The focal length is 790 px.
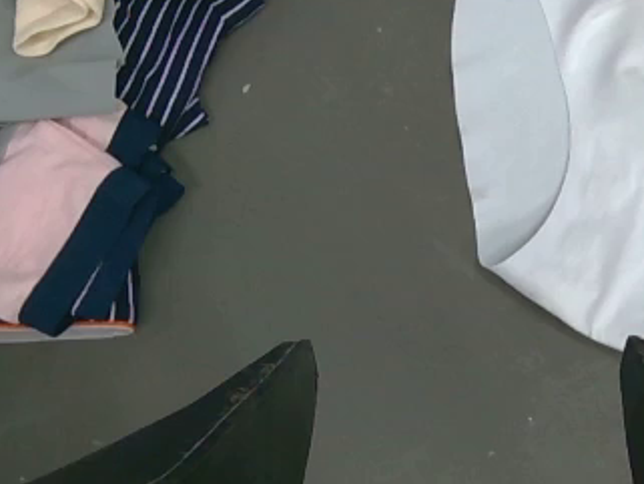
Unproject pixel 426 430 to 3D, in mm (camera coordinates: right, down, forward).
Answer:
(43, 77, 317)

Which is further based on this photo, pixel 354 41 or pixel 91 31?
pixel 354 41

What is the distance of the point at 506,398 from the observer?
0.317 metres

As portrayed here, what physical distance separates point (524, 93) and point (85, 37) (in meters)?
0.180

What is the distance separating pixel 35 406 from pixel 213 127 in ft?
0.436

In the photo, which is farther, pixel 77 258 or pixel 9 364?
pixel 9 364

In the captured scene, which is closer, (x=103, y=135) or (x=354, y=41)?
(x=103, y=135)

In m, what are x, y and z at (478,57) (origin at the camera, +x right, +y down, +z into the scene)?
(0.069, -0.082, 0.342)

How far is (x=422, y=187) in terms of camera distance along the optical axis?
33.4cm

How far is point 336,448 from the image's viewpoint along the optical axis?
0.319 metres

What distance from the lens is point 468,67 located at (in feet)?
1.121

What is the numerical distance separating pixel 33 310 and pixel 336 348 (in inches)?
4.46

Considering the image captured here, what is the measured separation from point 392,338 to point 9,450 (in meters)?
0.156

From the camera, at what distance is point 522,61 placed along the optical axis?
0.340m

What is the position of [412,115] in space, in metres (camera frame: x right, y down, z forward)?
(0.040, -0.055, 0.340)

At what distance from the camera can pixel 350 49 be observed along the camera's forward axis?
34.7cm

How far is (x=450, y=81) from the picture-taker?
341 mm

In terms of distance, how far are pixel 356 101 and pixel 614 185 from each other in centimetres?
11.8

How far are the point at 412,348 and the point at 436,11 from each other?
0.149m

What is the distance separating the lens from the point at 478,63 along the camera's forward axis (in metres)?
0.342

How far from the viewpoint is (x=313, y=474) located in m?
0.318
